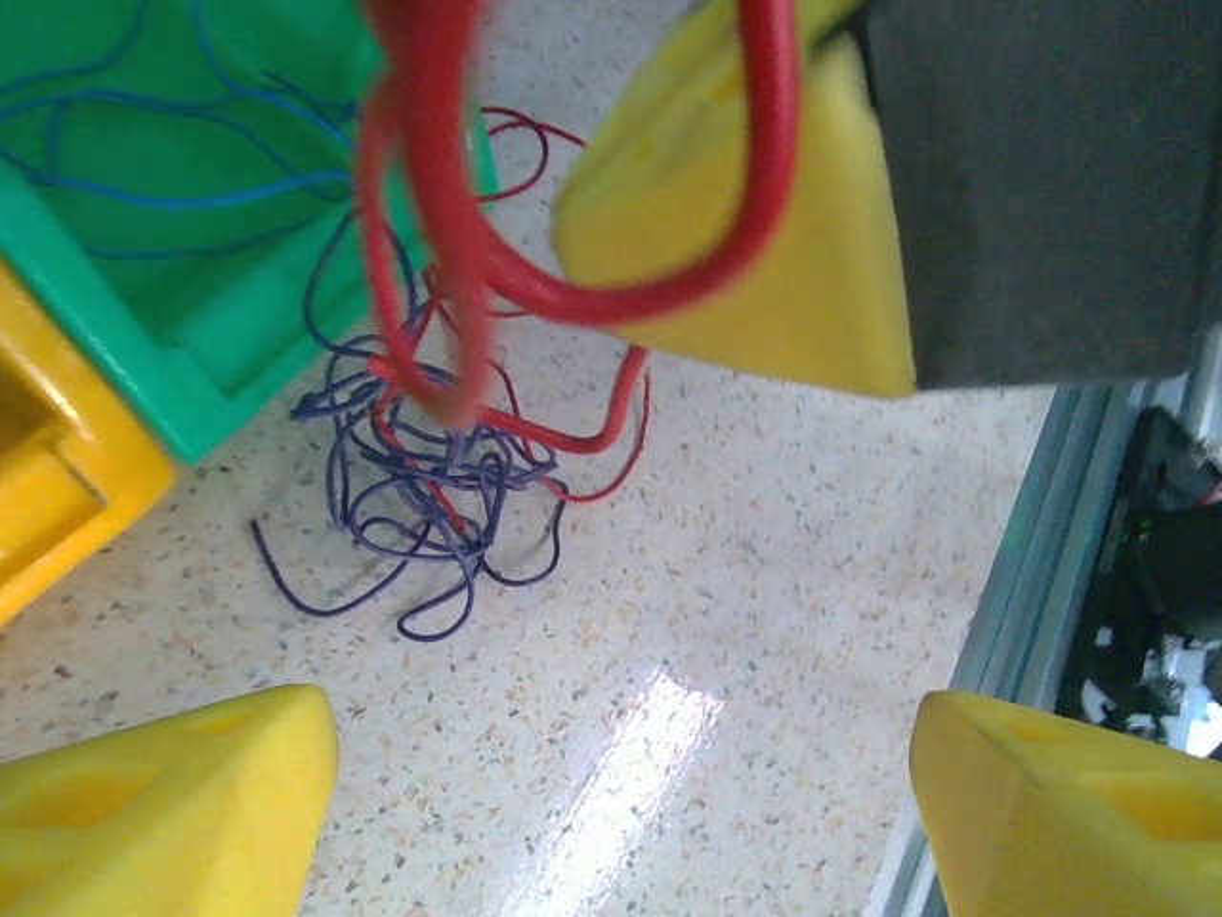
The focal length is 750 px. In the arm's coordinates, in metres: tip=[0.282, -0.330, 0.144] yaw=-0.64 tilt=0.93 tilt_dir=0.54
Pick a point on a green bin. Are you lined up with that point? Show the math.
Green bin: pixel (230, 373)
Where the gripper would land if lowered vertically: (409, 731)
Offset right in the image ≈ -0.058 m
Offset up in the image ≈ 0.076 m
Image right, in the arm's axes = (cos(yaw), sin(yaw)) = (cos(-0.64), sin(-0.64)) = (0.802, -0.597)
Image up, in the arm's axes = (-sin(yaw), cos(yaw)) = (0.597, 0.802)
Move = offset right × image right + offset up × image up = -0.058 × (0.802, -0.597) + 0.076 × (0.597, 0.802) = (-0.001, 0.096) m
Goal = tip + move = (0.282, -0.330) + (-0.001, 0.096) = (0.281, -0.234) m
Length of the move = √((-0.001)² + 0.096²) = 0.096 m
Lined up (within 0.02 m)? 0.096 ≥ 0.02, so no
